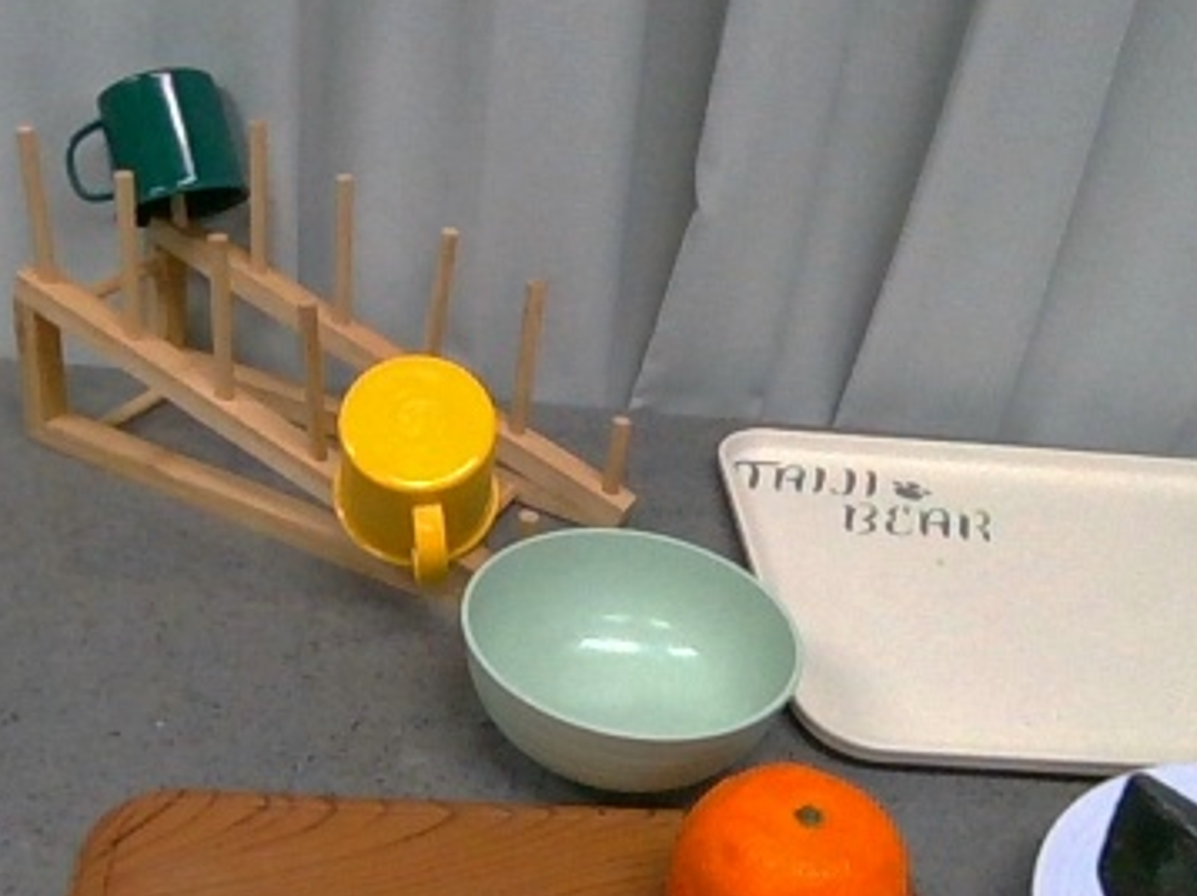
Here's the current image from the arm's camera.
Sorting the yellow mug seen at [419, 416] and the dark green mug seen at [165, 115] by pixel x in descending order, which comes first, the dark green mug seen at [165, 115] or the yellow mug seen at [419, 416]? Answer: the yellow mug
If the yellow mug seen at [419, 416] were pushed sideways until it fit snugly against the dark green mug seen at [165, 115], which way would it travel in the photo, right or left? Answer: left
To keep the wooden rack seen at [135, 312] in the shot while discarding one half, left or right, which half goes? Answer: right
